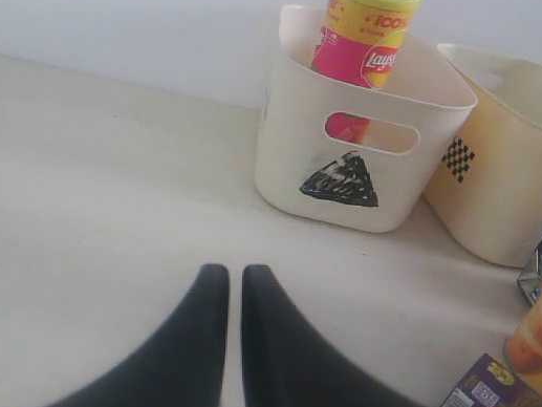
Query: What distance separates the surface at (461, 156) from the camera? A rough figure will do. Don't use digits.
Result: Fifty-two centimetres
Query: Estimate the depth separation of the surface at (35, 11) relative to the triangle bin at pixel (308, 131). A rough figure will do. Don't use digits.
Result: Seventeen centimetres
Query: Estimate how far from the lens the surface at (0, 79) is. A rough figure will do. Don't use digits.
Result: Fifty-eight centimetres
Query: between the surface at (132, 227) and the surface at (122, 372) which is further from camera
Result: The surface at (132, 227)
